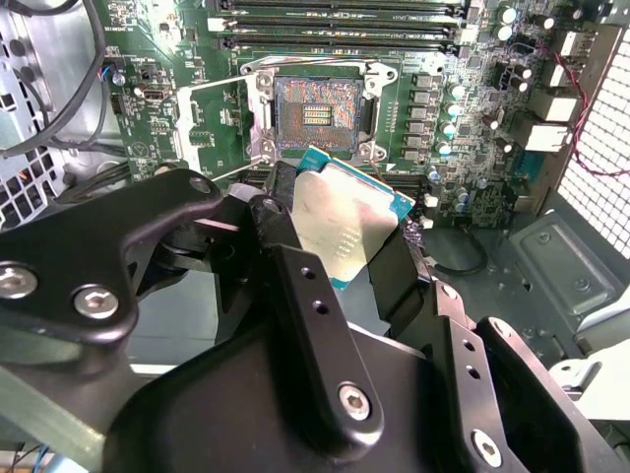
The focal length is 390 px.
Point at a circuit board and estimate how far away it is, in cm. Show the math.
Location: (226, 86)
Edge pixels: (116, 113), (516, 113)
Span in pixels = 516 - 116 = 400 px
Actual span: about 27.8 cm
Distance from the camera = focal length * actual span / span in pixels = 390 * 27.8 / 400 = 27.1 cm
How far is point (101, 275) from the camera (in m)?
0.067
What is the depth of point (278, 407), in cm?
6.4
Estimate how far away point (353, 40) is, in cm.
24.3
